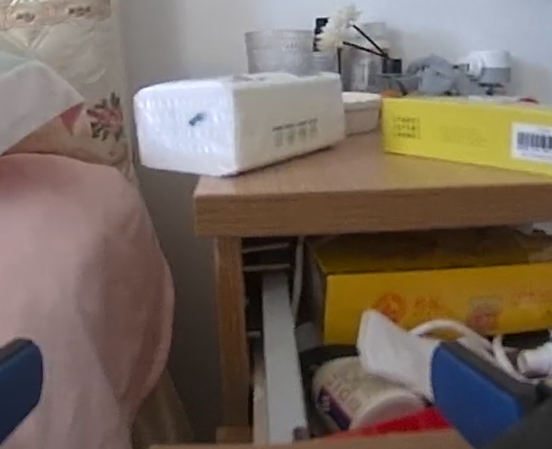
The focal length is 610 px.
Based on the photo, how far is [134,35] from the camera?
72.6 cm

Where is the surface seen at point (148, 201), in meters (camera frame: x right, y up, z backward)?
(-0.164, 0.030, -0.764)

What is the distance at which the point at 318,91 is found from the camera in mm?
429

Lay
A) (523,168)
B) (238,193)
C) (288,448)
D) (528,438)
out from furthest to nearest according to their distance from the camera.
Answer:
(523,168) > (238,193) > (288,448) > (528,438)

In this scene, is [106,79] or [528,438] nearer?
[528,438]

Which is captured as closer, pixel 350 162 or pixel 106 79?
pixel 350 162

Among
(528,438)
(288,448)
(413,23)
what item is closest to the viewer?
(528,438)

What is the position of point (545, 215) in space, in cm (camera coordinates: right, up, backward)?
(16.5, 0.4, -34.1)

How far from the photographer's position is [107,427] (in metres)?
0.321

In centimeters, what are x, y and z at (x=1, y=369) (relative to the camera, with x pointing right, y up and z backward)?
(-5.5, -3.0, -11.0)

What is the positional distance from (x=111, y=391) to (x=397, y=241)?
0.702 feet

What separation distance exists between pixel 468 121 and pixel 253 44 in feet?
1.058

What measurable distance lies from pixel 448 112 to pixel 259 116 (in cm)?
13.0

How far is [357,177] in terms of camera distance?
36.6cm

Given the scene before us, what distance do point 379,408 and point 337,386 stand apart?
3.3 cm

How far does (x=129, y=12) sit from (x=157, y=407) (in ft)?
1.608

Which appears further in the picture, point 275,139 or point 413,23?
point 413,23

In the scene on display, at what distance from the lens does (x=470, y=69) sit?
2.356 feet

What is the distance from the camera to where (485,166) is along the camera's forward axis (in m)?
0.376

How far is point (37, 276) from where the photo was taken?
0.327m

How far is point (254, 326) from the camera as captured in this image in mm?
396

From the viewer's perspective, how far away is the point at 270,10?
0.733m

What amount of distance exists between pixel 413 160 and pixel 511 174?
7.7 cm
